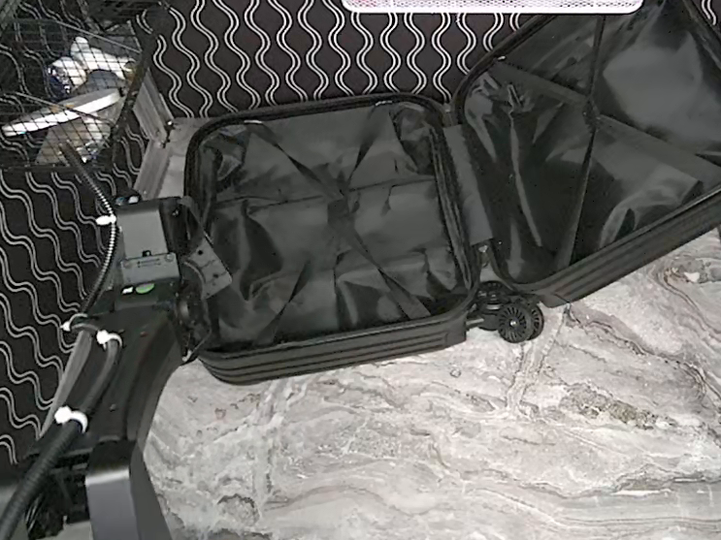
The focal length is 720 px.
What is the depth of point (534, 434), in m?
0.894
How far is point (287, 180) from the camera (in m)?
1.128
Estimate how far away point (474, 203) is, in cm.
98.0
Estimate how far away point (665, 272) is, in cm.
104.4
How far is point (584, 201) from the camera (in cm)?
88.2
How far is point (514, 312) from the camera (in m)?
0.920
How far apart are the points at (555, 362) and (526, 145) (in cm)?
32.6
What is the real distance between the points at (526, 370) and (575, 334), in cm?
8.8
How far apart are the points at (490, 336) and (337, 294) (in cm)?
21.6
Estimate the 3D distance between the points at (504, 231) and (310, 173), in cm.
29.3
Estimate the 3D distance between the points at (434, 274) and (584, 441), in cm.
29.3
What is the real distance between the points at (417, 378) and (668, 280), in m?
0.381
